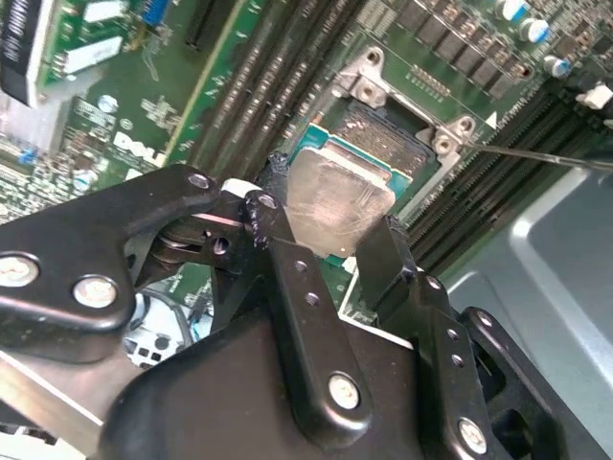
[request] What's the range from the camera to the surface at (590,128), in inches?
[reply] approximately 7.0in
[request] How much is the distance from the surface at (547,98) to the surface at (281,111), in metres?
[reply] approximately 0.123m
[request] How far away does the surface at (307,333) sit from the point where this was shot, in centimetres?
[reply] approximately 6.9cm
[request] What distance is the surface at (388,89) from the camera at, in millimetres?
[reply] approximately 167mm
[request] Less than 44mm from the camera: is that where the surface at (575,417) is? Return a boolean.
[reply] false
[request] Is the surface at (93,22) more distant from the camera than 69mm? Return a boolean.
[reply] true
